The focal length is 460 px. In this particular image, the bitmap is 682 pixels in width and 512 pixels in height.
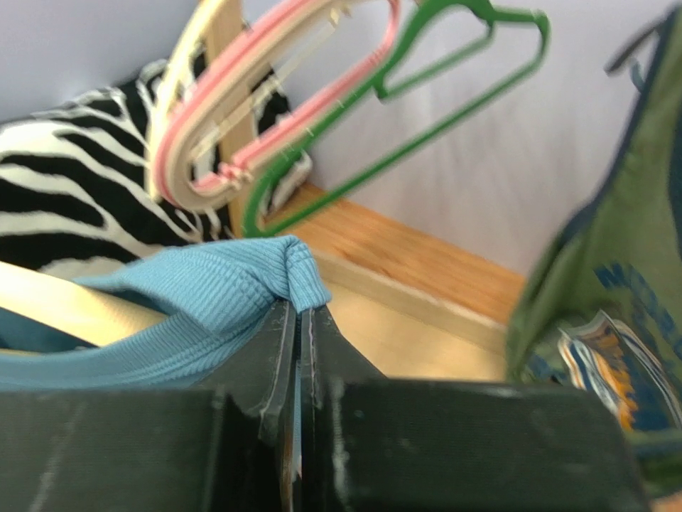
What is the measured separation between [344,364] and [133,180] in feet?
2.197

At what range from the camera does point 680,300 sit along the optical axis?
0.382m

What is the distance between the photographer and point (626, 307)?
0.488 metres

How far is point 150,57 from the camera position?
80.4cm

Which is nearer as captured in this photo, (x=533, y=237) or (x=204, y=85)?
(x=204, y=85)

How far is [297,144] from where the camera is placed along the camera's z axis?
0.391 meters

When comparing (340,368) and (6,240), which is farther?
(6,240)

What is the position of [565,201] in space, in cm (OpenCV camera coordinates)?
(31.9, -7.8, 68.6)

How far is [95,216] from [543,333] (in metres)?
0.611

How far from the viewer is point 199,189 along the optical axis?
1.093 ft

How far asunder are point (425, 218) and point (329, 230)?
17.9 cm

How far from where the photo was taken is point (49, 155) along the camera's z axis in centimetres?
59.2

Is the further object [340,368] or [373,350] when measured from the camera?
[373,350]

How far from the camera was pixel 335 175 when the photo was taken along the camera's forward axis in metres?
0.931

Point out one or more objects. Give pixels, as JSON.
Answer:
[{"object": "strap", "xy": [211, 288]}]

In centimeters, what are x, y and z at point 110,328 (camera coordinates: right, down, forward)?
(-8.2, 2.6, 15.5)

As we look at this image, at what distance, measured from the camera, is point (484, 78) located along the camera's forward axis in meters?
0.653

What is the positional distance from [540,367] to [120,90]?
2.394ft
